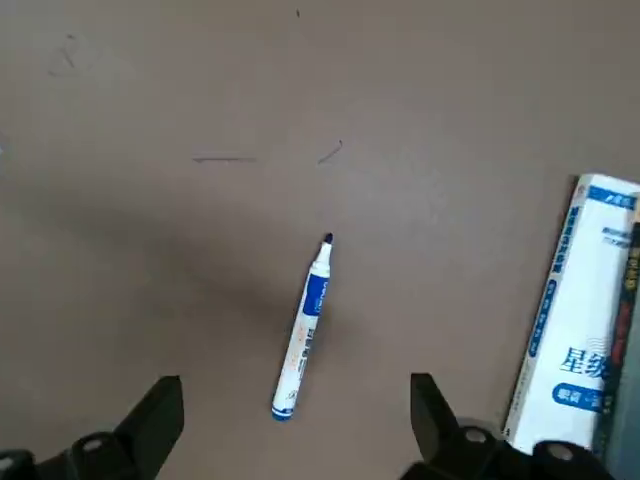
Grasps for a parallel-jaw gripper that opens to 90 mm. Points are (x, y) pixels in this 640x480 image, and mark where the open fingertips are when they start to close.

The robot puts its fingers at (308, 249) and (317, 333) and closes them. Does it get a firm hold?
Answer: No

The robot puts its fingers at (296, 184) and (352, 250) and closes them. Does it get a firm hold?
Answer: No

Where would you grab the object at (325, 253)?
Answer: [[279, 321], [329, 334]]

